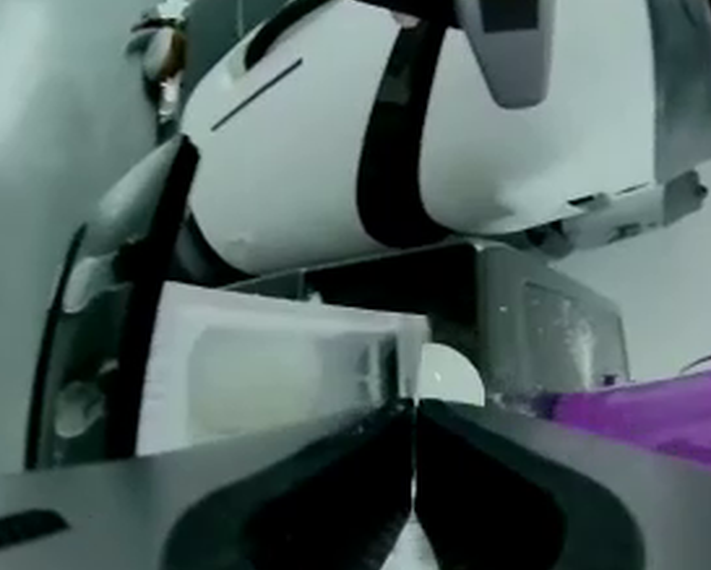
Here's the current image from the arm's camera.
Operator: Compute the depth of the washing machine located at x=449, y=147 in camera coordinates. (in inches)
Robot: 16.0 in.
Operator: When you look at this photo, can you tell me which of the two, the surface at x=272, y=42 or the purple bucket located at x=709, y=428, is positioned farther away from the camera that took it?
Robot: The surface at x=272, y=42.
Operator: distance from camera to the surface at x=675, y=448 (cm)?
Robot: 16.9 cm.
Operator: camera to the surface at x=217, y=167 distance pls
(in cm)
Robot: 59.2 cm.
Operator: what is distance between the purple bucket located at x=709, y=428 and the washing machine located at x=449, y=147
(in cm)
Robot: 35.2 cm.
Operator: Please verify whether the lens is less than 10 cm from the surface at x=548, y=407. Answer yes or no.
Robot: No.
